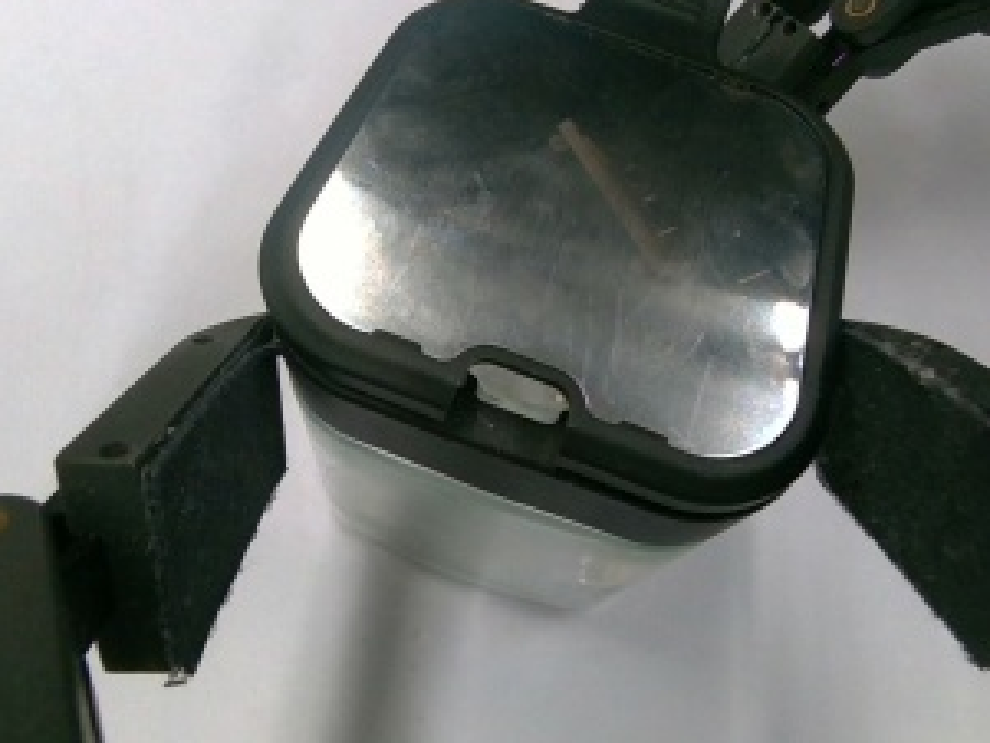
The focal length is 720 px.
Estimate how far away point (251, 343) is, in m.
0.089
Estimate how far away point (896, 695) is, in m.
0.157
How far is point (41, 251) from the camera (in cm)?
18.7
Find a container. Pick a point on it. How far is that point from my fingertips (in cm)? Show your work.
Where the fingertips would meet: at (543, 361), depth: about 11.2 cm
Container: at (554, 241), depth: about 8.6 cm
Forward = object depth - fingertip depth = 8.6 - 11.2 = -2.6 cm
Right of the fingertips: about -0.1 cm
Down from the fingertips: about -1.5 cm
Total distance = sqrt(forward^2 + right^2 + down^2) = sqrt((-2.6)^2 + (-0.1)^2 + (-1.5)^2) = 3.0 cm
